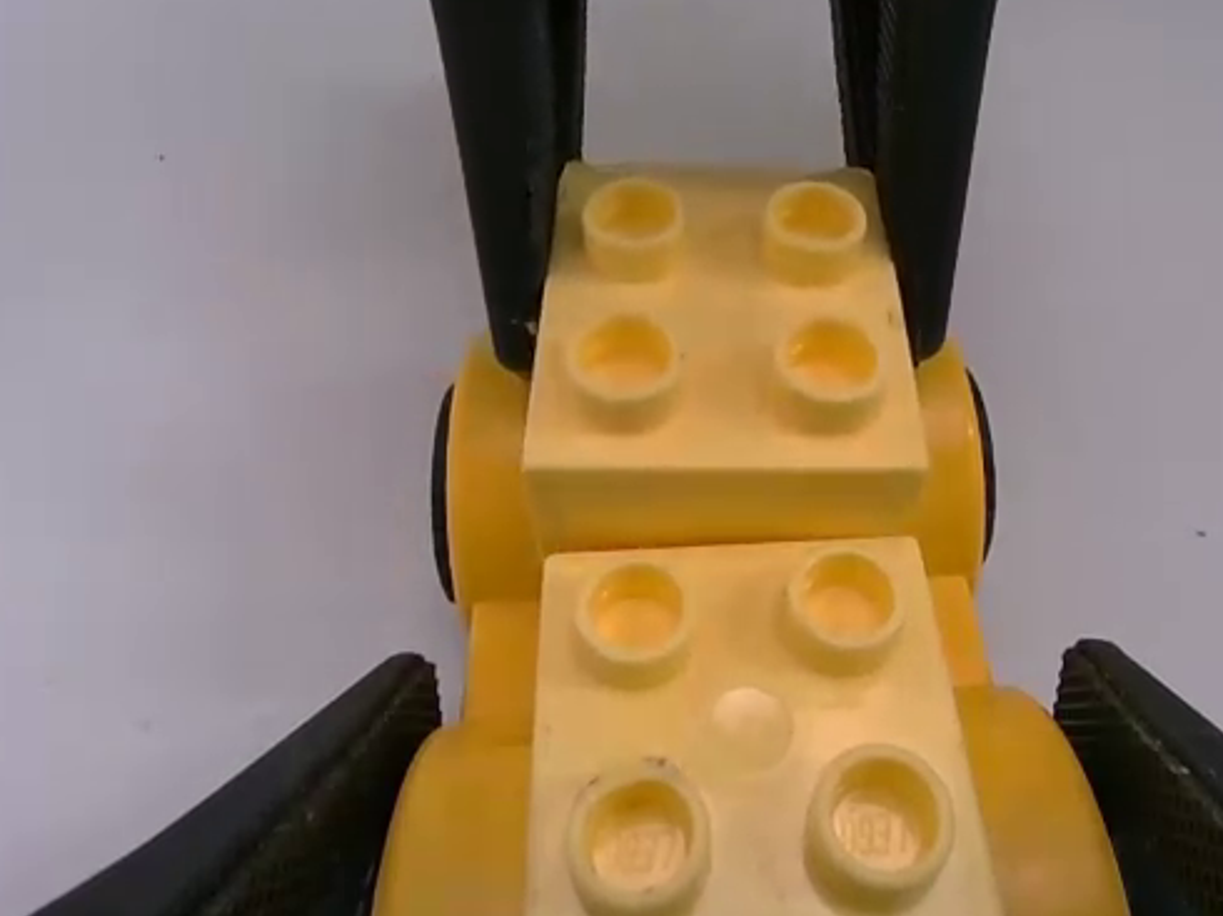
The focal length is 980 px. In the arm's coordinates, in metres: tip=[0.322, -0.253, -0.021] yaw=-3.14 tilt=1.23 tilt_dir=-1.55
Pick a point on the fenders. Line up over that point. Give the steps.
Fenders: at (455, 857)
Spot straight below the gripper: (750, 705)
Offset right in the image ≈ -0.019 m
Offset up in the image ≈ -0.020 m
Image right, in the arm's axes = (cos(yaw), sin(yaw)) = (cos(-3.14), sin(-3.14)) = (-1.000, -0.002)
Image up, in the arm's axes = (-sin(yaw), cos(yaw)) = (0.002, -1.000)
Move = offset right × image right + offset up × image up = -0.019 × (-1.000, -0.002) + (-0.020) × (0.002, -1.000) = (0.019, 0.020) m
Target = tip + move = (0.322, -0.253) + (0.019, 0.020) = (0.341, -0.233) m
Distance to move = √(0.019² + 0.020²) = 0.028 m
Lined up before the move (within 0.02 m)? 0.028 ≥ 0.02, so no
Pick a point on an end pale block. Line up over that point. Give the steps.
End pale block: at (720, 290)
Spot straight below the gripper: (750, 705)
Offset right in the image ≈ -0.001 m
Offset up in the image ≈ 0.029 m
Image right, in the arm's axes = (cos(yaw), sin(yaw)) = (cos(-3.14), sin(-3.14)) = (-1.000, -0.002)
Image up, in the arm's axes = (-sin(yaw), cos(yaw)) = (0.002, -1.000)
Move = offset right × image right + offset up × image up = -0.001 × (-1.000, -0.002) + 0.029 × (0.002, -1.000) = (0.001, -0.029) m
Target = tip + move = (0.322, -0.253) + (0.001, -0.029) = (0.323, -0.282) m
Distance to move = √(0.001² + (-0.029)²) = 0.029 m
Lined up before the move (within 0.02 m)? 0.029 ≥ 0.02, so no
